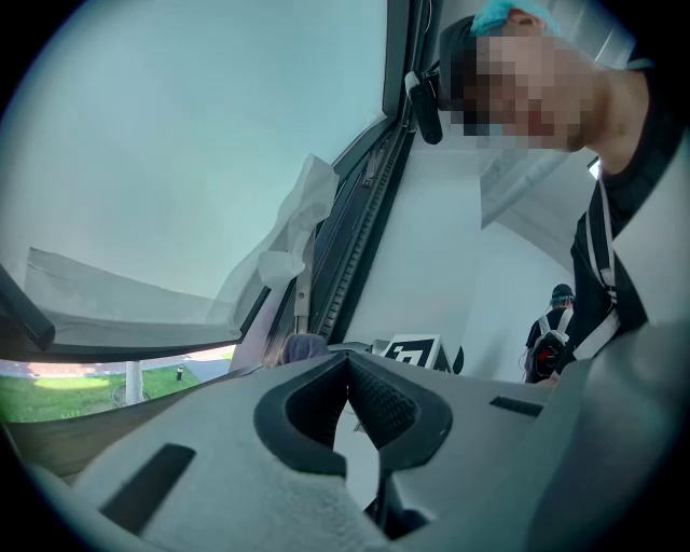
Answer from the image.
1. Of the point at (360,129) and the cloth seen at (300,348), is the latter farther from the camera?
nope
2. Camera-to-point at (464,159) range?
0.435 m
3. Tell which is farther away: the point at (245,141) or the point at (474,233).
the point at (474,233)
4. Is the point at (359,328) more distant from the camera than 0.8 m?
nope
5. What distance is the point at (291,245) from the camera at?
0.296 m
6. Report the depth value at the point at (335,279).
0.311 m
